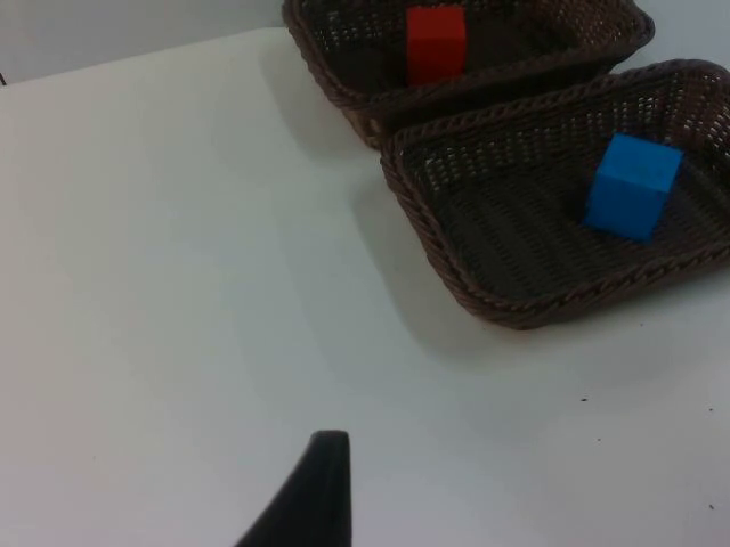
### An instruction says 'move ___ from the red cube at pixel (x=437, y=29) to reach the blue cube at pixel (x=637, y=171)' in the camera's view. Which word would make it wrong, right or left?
left

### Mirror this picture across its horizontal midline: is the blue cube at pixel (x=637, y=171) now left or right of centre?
right

